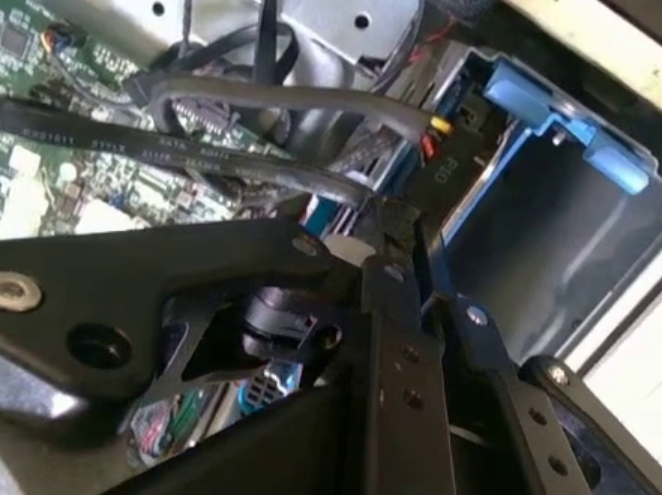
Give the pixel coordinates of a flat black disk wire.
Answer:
[200, 155]

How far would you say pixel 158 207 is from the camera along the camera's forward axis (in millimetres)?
315

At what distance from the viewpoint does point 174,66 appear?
0.898 feet

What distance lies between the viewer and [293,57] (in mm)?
254

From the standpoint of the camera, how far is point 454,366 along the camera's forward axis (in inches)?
4.16

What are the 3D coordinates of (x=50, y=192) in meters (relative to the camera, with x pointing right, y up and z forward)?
(-0.144, 0.028, 0.318)

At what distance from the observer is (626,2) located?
12.2 cm

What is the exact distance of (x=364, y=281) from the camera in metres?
0.112

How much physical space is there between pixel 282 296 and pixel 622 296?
3.82 inches

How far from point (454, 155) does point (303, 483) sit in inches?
4.00

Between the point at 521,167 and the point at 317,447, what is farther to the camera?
the point at 521,167

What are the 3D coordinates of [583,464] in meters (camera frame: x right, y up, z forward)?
(0.043, -0.037, 0.098)

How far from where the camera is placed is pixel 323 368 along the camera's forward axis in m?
0.102

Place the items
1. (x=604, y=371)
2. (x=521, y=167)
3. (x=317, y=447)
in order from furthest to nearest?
(x=604, y=371) > (x=521, y=167) > (x=317, y=447)

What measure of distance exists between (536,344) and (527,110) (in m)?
0.077

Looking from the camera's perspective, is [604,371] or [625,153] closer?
[625,153]

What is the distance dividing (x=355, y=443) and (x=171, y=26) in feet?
0.880

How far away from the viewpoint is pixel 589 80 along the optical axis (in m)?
0.137
